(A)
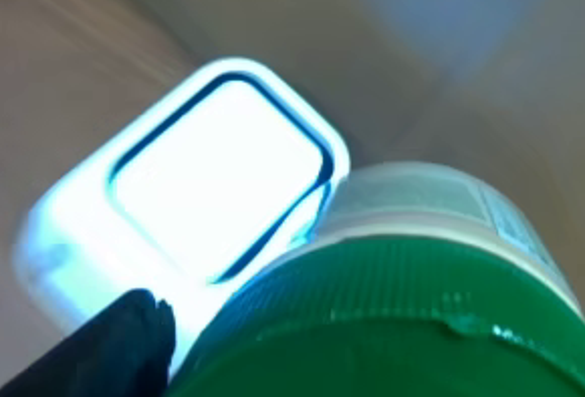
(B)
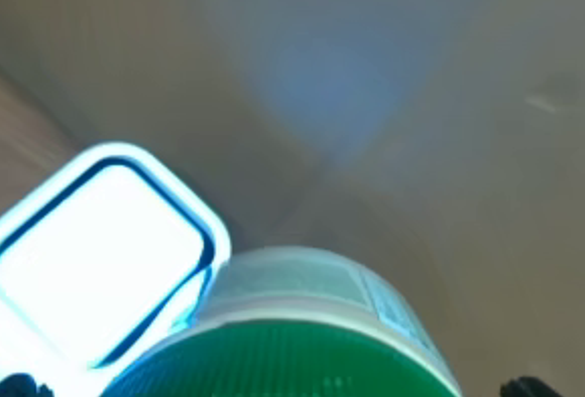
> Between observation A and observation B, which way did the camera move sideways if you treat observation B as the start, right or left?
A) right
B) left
B) left
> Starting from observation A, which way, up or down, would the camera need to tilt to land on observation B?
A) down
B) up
B) up
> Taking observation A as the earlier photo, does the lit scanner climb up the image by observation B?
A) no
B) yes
A) no
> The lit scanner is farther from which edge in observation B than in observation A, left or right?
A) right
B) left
A) right
